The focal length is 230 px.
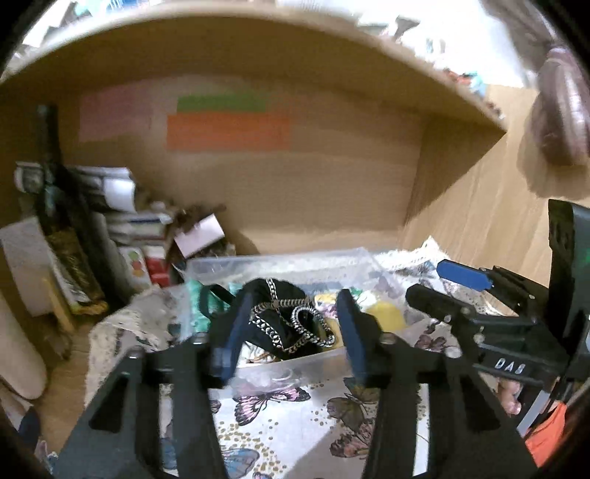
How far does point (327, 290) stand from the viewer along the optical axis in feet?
1.185

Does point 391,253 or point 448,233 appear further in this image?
point 391,253

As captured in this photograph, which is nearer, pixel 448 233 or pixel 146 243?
pixel 146 243

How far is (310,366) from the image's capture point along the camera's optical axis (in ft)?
0.584

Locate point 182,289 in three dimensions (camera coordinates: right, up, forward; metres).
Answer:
(-0.154, -0.070, 0.280)

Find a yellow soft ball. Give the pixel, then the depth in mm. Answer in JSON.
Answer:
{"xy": [385, 315], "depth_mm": 221}

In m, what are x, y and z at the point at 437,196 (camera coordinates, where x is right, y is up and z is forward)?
(0.313, 0.092, 0.423)

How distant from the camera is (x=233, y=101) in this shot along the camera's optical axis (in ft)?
0.989

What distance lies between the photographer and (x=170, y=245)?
298mm

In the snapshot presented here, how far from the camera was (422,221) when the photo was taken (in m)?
0.473

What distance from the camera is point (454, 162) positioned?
1.193 ft

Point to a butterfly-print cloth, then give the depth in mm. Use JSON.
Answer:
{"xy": [280, 416], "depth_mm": 172}

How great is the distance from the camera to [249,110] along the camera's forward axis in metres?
0.316

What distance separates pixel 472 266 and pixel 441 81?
343 millimetres

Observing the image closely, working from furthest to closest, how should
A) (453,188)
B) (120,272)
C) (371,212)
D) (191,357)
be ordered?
(371,212) > (453,188) > (120,272) > (191,357)

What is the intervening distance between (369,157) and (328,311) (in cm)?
31.8

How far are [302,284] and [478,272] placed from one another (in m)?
0.264

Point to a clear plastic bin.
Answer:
(295, 365)

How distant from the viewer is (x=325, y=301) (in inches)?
10.77

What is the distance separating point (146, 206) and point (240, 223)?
6.84 inches
